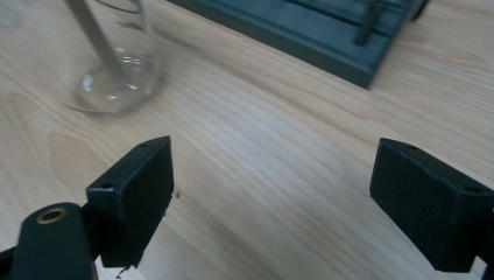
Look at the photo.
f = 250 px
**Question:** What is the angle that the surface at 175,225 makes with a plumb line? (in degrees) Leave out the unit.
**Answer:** 90

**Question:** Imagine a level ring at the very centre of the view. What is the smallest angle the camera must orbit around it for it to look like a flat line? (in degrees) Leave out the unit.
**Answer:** 57

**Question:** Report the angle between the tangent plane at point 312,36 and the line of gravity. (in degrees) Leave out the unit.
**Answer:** 68

